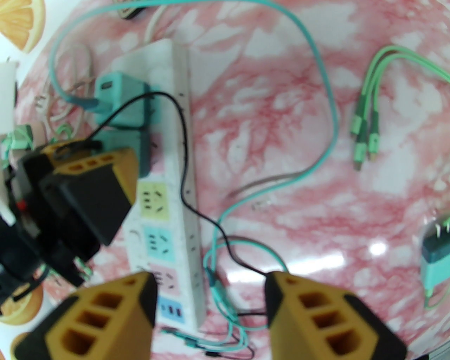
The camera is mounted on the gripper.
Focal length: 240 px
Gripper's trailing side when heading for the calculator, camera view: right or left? right
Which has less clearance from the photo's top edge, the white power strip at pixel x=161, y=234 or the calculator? the calculator
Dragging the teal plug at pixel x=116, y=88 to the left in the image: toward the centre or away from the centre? away from the centre
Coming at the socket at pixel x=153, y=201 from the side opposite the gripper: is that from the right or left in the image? left
